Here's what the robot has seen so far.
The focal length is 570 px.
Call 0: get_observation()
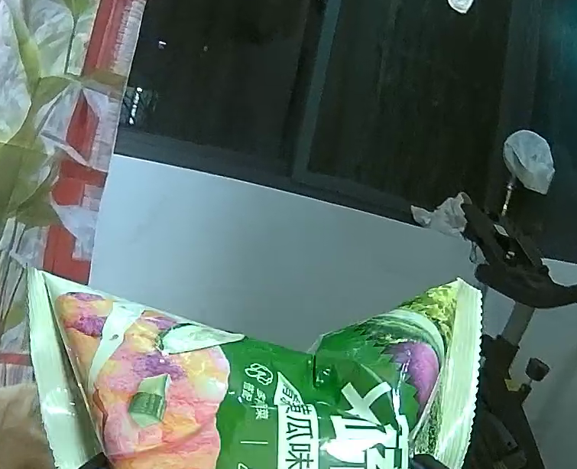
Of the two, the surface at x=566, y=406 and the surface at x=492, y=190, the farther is the surface at x=492, y=190.
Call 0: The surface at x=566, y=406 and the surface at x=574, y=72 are 1.12 m apart.
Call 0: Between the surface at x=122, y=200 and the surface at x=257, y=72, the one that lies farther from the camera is the surface at x=257, y=72.
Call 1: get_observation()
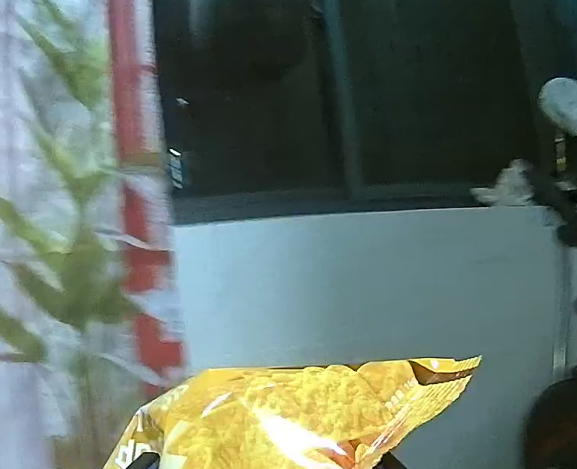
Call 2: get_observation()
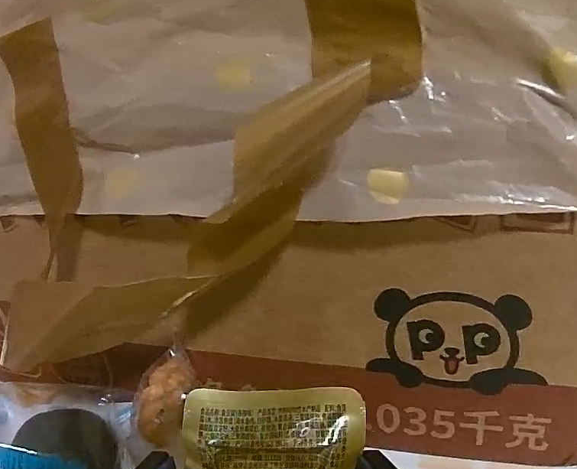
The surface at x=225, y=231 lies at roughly 0.16 m from the camera.
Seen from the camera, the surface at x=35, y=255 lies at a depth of 0.21 m.
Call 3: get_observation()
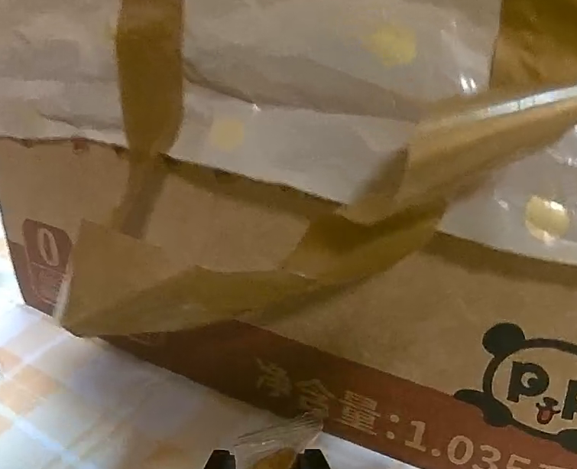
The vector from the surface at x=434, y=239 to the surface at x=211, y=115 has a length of 0.07 m.
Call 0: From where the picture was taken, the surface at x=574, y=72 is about 1.73 m away.
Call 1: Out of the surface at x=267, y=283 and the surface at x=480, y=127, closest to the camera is the surface at x=267, y=283.
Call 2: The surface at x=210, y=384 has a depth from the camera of 0.20 m.
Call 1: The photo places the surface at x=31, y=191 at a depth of 0.73 m.
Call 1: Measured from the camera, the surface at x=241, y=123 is 1.49 m away.
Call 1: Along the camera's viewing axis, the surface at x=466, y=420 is 1.42 m out.
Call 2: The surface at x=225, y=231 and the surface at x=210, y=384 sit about 0.07 m from each other.
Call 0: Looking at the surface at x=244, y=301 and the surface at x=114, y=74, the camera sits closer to the surface at x=114, y=74.
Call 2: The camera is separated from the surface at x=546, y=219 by 0.14 m.
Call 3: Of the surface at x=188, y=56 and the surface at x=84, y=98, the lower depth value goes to the surface at x=188, y=56.
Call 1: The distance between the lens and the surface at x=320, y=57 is 1.57 m.
